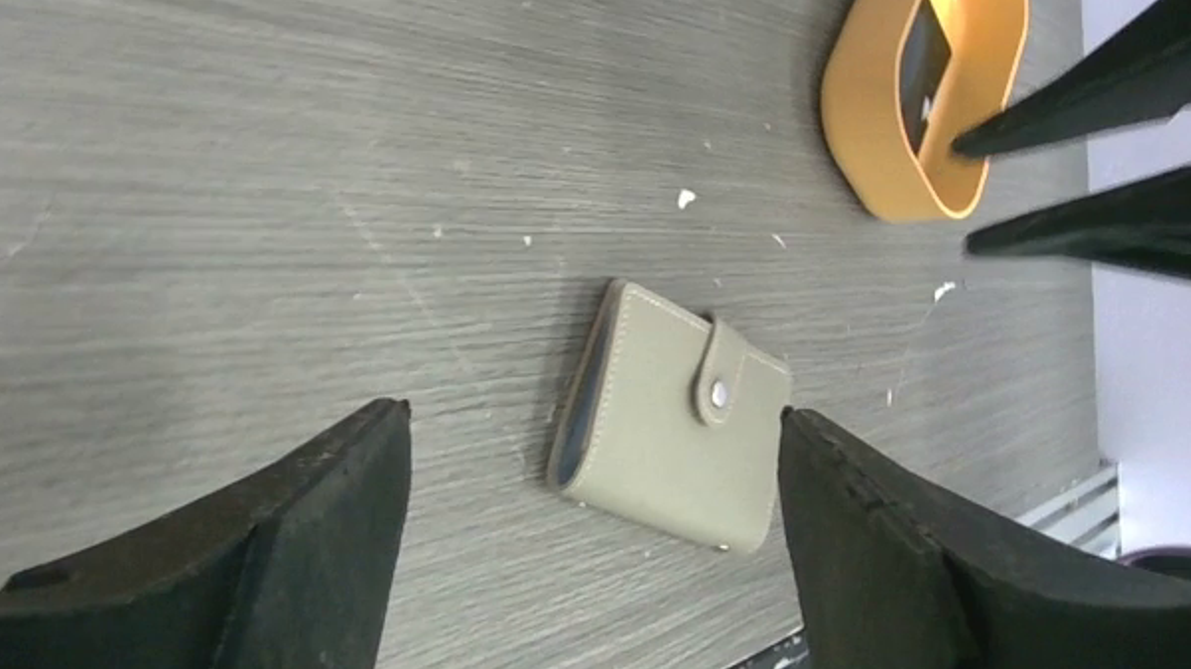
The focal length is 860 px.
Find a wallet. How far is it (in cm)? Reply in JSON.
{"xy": [661, 459], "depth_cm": 29.4}
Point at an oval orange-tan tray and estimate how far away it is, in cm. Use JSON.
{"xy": [926, 56], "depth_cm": 46.9}
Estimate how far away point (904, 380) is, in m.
0.455
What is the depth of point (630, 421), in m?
0.283
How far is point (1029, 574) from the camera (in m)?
0.073
